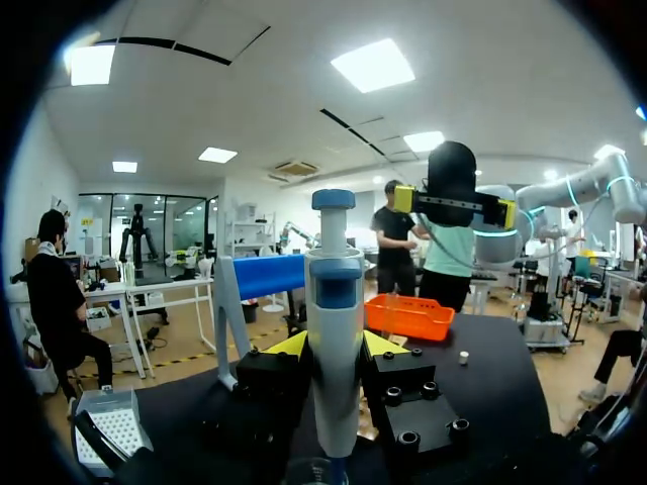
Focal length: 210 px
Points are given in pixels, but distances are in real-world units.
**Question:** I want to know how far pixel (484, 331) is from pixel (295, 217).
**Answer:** about 580 centimeters

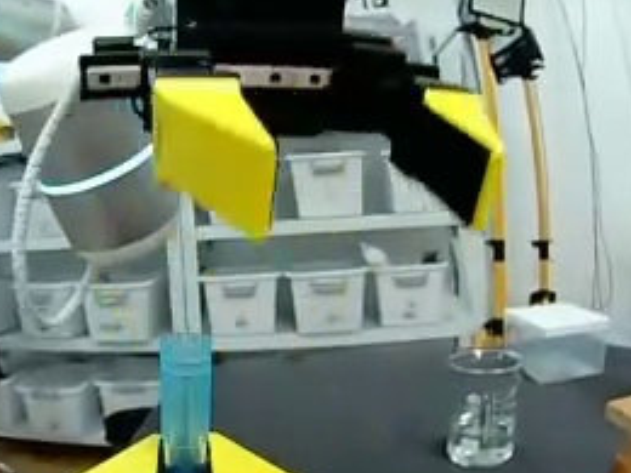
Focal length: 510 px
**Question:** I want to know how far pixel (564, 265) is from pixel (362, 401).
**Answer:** about 222 centimeters

